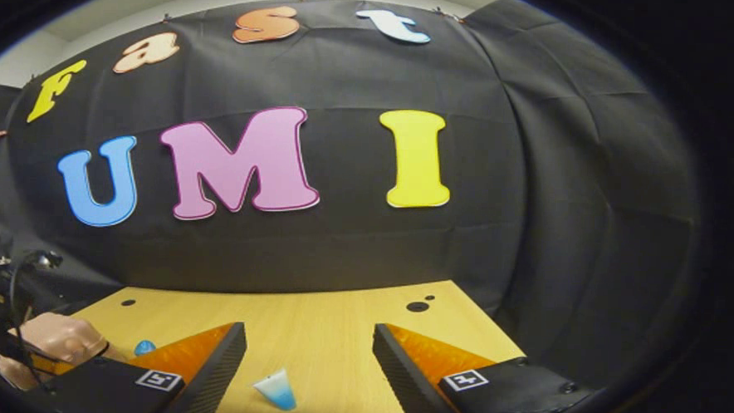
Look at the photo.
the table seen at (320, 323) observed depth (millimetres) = 501
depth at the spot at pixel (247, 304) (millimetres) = 571
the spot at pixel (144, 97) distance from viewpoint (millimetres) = 421
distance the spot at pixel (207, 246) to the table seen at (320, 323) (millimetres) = 375
